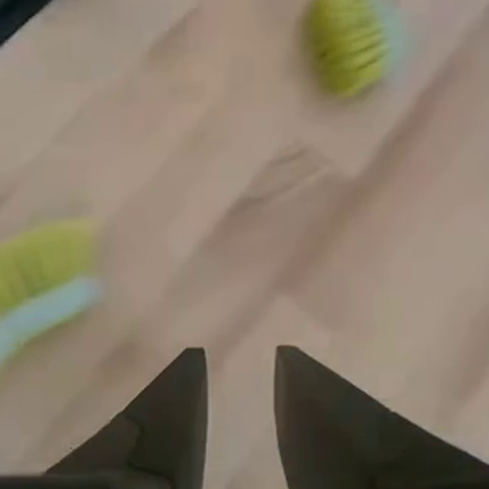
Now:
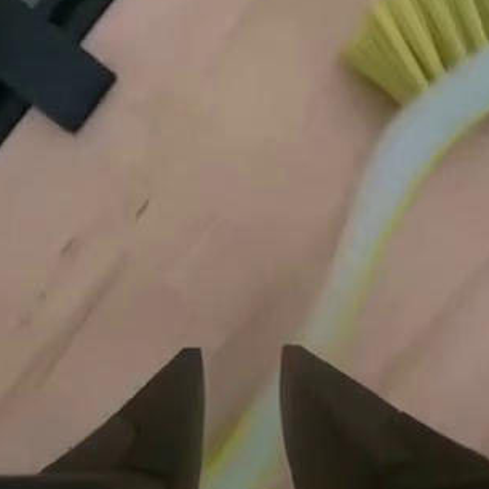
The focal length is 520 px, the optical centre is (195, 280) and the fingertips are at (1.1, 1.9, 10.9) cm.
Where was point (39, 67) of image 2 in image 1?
out of view
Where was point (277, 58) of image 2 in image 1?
out of view
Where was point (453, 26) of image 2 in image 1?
[6, 289]
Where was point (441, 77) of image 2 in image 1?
[0, 317]
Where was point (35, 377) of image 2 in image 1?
out of view
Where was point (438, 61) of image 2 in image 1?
out of view
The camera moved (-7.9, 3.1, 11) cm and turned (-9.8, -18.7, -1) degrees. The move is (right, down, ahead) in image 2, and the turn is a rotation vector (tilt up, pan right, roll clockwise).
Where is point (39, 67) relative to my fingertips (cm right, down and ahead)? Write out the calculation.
Same point in image 1: out of view, so can't triangulate
Depth by eye ≈ 16.9 cm
Right of the camera = (x - centre x) * depth / focal length = (39 - 195) * 16.9 / 520 = -5.1 cm
Down from the camera = (y - centre y) * depth / focal length = (67 - 280) * 16.9 / 520 = -6.9 cm
From the fingertips = (right, down, depth) - fingertips = (-5.1, -6.9, 16.9) - (1.1, 1.9, 10.9) = (-6.2, -8.8, 6.0) cm
Between the fingers? no
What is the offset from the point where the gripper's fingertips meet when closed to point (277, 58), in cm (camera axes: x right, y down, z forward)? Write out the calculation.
Same point in image 1: out of view, so can't triangulate
Depth by eye ≈ 17.0 cm
Right of the camera = (x - centre x) * depth / focal length = (277 - 195) * 17.0 / 520 = 2.7 cm
Down from the camera = (y - centre y) * depth / focal length = (58 - 280) * 17.0 / 520 = -7.3 cm
From the fingertips = (right, down, depth) - fingertips = (2.7, -7.3, 17.0) - (1.1, 1.9, 10.9) = (1.6, -9.2, 6.1) cm
Between the fingers? no
